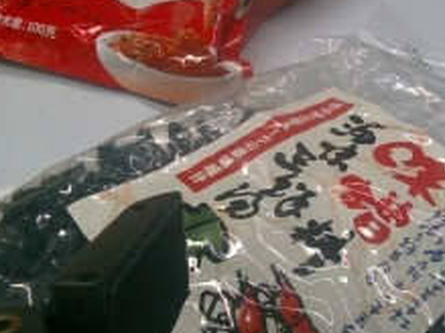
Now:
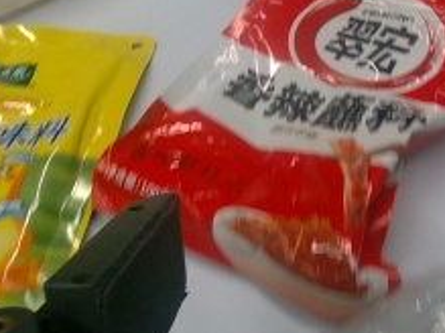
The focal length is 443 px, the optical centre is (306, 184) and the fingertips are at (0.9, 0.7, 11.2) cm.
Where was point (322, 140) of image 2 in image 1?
out of view
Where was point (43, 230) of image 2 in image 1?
out of view
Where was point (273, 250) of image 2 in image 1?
[148, 52]
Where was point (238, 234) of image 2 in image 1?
[119, 49]
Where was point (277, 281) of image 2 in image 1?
[152, 82]
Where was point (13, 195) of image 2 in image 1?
out of view
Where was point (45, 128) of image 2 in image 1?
out of view
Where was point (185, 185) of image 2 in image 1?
[70, 23]
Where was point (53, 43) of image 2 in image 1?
out of view
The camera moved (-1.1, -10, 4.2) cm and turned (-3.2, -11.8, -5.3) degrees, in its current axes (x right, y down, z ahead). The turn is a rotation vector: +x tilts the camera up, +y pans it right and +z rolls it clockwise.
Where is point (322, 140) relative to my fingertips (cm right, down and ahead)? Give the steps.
Match in image 1: out of view, so can't triangulate
Estimated depth ≈ 18.6 cm
Right of the camera = (x − centre x) × depth / focal length = (322 − 306) × 18.6 / 443 = 0.7 cm
Down from the camera = (y − centre y) × depth / focal length = (140 − 184) × 18.6 / 443 = -1.8 cm
Offset = (right, down, depth) − fingertips = (0.7, -1.8, 18.6) − (0.9, 0.7, 11.2) = (-0.2, -2.5, 7.4) cm
Between the fingers? no
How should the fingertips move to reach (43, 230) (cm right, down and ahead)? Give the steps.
Match in image 1: out of view, so can't triangulate
Estimated depth ≈ 18.3 cm
Right of the camera = (x − centre x) × depth / focal length = (43 − 306) × 18.3 / 443 = -10.9 cm
Down from the camera = (y − centre y) × depth / focal length = (230 − 184) × 18.3 / 443 = 1.9 cm
Offset = (right, down, depth) − fingertips = (-10.9, 1.9, 18.3) − (0.9, 0.7, 11.2) = (-11.8, 1.2, 7.1) cm
Between the fingers? no
